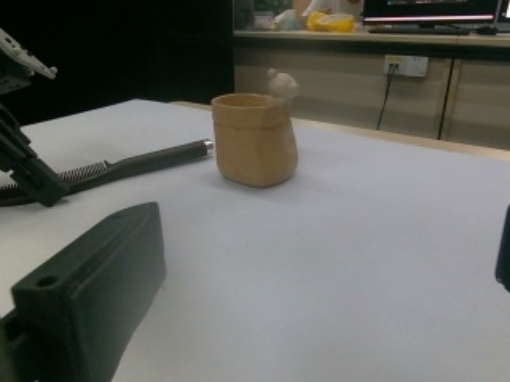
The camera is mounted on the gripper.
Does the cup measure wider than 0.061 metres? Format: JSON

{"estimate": true}

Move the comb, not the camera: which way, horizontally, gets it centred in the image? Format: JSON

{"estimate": "right"}

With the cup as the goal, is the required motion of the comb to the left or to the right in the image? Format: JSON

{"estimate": "right"}

